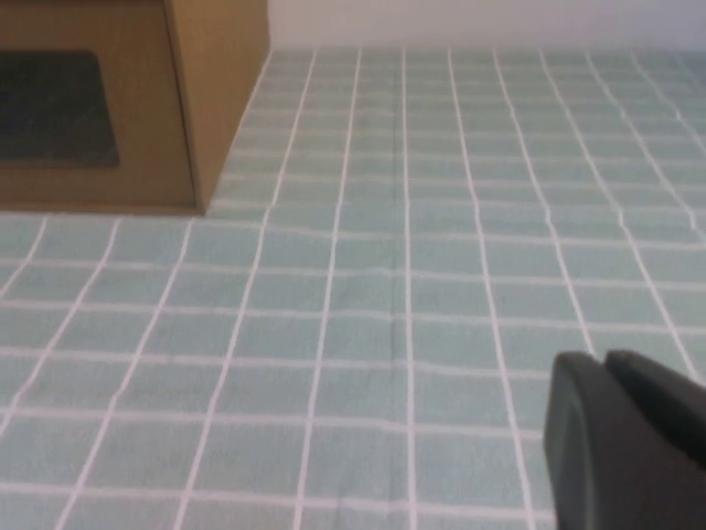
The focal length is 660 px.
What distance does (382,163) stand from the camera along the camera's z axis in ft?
1.670

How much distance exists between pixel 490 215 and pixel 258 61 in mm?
311

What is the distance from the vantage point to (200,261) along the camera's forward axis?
16.02 inches

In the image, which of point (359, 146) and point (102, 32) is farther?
point (359, 146)

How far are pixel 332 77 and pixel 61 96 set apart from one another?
11.73 inches

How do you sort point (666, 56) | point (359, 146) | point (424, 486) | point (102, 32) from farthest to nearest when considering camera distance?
point (666, 56), point (359, 146), point (102, 32), point (424, 486)

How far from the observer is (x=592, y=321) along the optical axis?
1.177 feet

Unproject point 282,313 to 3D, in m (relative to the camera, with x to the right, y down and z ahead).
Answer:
(-0.034, 0.023, 0.368)

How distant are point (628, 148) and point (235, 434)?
390 mm

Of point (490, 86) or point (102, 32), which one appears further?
point (490, 86)

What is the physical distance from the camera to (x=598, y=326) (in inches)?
14.03

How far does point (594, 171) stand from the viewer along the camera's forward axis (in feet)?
1.620

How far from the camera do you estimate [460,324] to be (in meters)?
0.358

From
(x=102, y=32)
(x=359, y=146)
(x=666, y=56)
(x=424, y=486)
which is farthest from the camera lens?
(x=666, y=56)

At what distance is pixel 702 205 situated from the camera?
1.488 feet

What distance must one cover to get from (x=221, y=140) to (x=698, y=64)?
1.610ft

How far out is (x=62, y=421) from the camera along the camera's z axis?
30.6 centimetres

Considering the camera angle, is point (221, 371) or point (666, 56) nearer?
point (221, 371)

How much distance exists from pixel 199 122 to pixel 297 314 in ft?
0.497

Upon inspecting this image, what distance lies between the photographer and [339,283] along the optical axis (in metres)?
0.388

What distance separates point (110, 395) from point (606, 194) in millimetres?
347

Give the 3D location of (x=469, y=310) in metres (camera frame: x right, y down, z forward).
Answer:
(0.069, 0.021, 0.366)

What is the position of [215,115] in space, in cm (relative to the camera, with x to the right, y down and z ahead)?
(-9.1, -11.1, 47.2)
